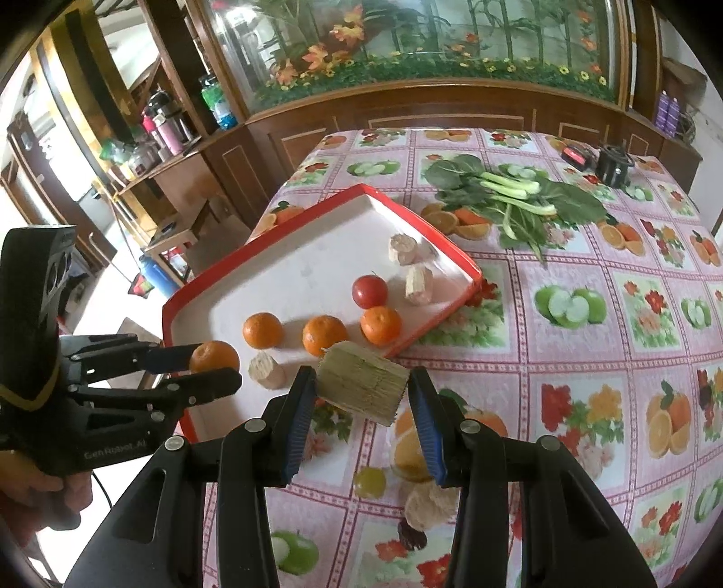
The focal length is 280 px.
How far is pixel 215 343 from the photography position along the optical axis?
16.2cm

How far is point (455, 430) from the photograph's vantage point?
0.247ft

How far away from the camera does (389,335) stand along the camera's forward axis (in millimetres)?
215

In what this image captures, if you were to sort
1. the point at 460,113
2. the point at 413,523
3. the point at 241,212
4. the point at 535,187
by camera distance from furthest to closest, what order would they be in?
the point at 241,212, the point at 460,113, the point at 535,187, the point at 413,523

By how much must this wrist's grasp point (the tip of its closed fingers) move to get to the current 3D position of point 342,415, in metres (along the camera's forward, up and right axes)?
(0.081, -0.055, -0.014)

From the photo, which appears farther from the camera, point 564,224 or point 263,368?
point 564,224

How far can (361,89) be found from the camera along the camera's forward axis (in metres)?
0.87

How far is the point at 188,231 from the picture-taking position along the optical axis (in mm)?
1053

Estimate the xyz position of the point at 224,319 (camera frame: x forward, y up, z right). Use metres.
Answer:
(0.277, -0.019, -0.146)

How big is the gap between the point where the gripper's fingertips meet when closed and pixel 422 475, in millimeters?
109

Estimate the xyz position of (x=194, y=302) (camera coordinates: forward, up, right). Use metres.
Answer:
(0.293, -0.001, -0.199)

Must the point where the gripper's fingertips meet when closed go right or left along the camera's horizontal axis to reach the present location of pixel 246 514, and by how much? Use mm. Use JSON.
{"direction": "left", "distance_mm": 26}

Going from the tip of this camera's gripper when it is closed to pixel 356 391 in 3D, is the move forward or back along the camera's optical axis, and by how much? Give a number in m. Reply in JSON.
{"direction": "back", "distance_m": 0.021}

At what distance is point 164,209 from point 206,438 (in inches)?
78.14

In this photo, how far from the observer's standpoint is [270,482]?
0.06m

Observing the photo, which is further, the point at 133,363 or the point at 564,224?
the point at 564,224

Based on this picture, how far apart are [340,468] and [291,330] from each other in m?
0.13

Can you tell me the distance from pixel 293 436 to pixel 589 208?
1.356 feet

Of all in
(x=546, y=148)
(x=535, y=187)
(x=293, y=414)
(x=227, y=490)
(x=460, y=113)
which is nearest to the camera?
(x=227, y=490)

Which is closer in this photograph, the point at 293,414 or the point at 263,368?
the point at 293,414

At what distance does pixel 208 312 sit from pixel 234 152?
1.15 meters

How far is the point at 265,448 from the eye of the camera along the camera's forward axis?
71 millimetres

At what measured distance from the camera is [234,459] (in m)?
0.06

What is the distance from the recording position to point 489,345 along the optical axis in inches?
8.43

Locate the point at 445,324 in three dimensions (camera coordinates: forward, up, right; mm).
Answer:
(234, -20, 76)

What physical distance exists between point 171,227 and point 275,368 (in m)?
1.33

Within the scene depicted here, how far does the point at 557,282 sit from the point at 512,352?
0.10m
